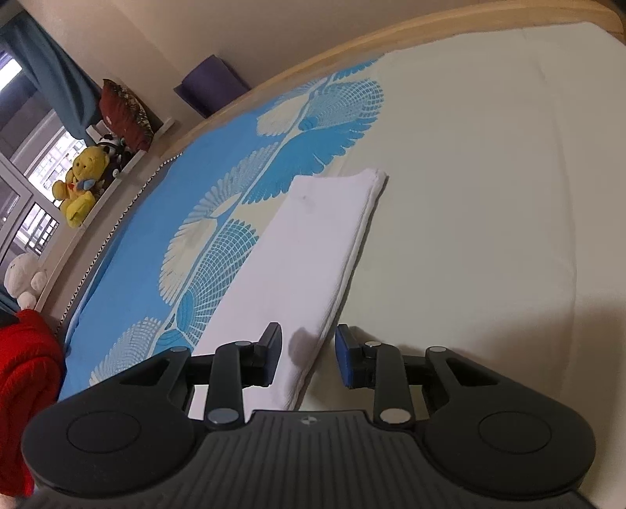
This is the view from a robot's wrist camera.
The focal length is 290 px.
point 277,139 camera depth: 419 millimetres.
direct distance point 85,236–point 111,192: 215 millimetres.
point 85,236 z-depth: 934 millimetres.
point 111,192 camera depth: 1002 millimetres.
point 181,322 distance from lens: 286 millimetres.
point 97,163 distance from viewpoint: 987 millimetres.
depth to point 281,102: 520 millimetres.
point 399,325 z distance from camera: 151 millimetres.
